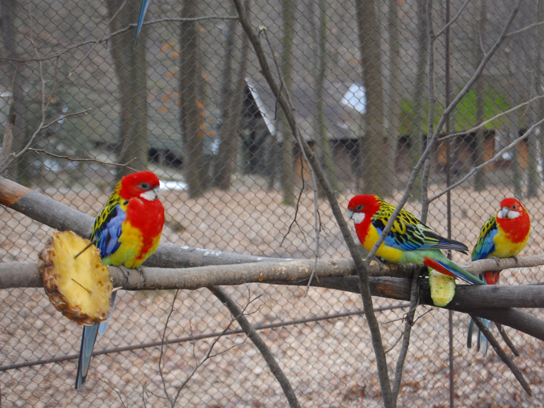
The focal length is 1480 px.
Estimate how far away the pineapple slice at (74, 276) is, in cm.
173.6
